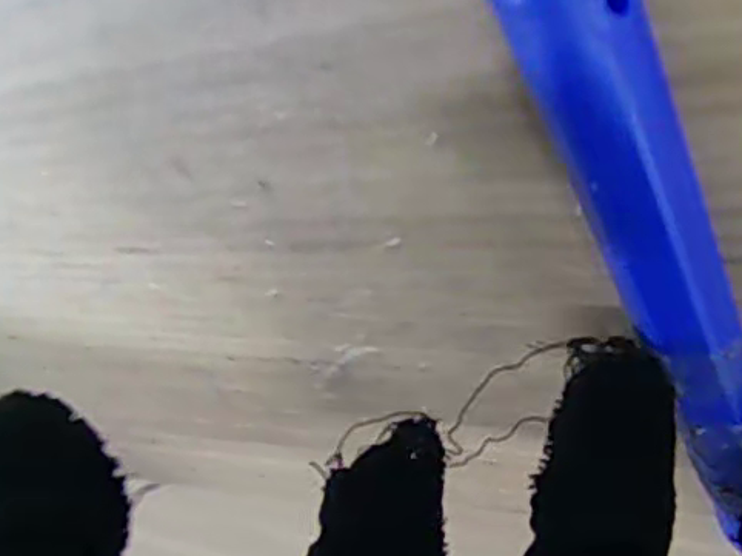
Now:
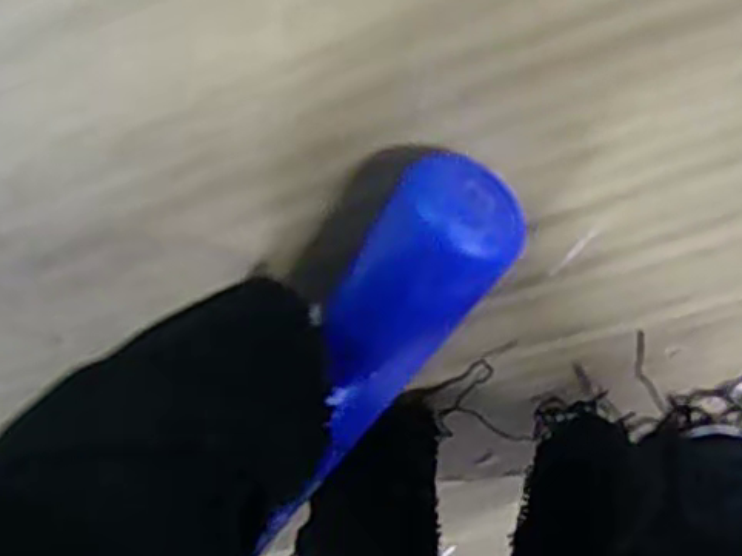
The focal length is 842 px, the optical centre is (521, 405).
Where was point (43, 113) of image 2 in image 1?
out of view
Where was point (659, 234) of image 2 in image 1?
out of view
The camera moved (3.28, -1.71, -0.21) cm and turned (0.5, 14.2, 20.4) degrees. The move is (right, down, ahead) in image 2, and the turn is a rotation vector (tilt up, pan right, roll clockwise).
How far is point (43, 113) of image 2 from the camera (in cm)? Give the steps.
Same point in image 1: out of view, so can't triangulate
Depth by eye: about 8.1 cm
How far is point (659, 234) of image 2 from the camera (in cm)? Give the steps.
Same point in image 1: out of view, so can't triangulate
Depth by eye: about 10.0 cm
